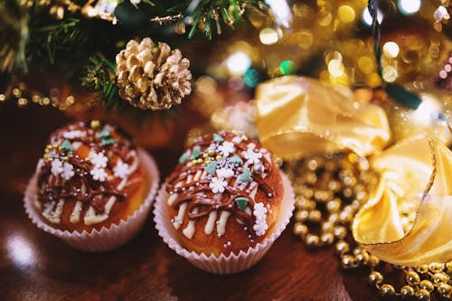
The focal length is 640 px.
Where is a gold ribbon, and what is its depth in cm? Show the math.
Position in the image: (315, 119)
Edge pixels: (257, 108), (390, 134)
Apparent size = sqrt((390 - 257)^2 + (134 - 108)^2) = 136 px
Actual size ≈ 8.0 cm
Depth = focal length * actual size / apparent size = 640 * 8.0 / 136 = 37.6 cm
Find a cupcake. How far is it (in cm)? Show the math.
Position in the image: (223, 203)
Edge pixels: (194, 263), (254, 142)
Apparent size = sqrt((254 - 194)^2 + (263 - 142)^2) = 135 px
Actual size ≈ 6.9 cm
Depth = focal length * actual size / apparent size = 640 * 6.9 / 135 = 32.7 cm
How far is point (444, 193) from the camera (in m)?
0.317
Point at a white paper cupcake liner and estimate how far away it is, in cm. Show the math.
Position in the image: (231, 258)
Edge pixels: (164, 240), (286, 226)
Apparent size = sqrt((286 - 164)^2 + (240 - 226)^2) = 123 px
Actual size ≈ 6.4 cm
Depth = focal length * actual size / apparent size = 640 * 6.4 / 123 = 33.3 cm
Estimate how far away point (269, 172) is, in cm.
33.7
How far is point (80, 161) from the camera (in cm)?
34.2
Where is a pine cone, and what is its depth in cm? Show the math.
Position in the image: (152, 75)
Edge pixels: (116, 59), (191, 91)
Apparent size = sqrt((191 - 116)^2 + (91 - 59)^2) = 82 px
Actual size ≈ 4.0 cm
Depth = focal length * actual size / apparent size = 640 * 4.0 / 82 = 31.2 cm
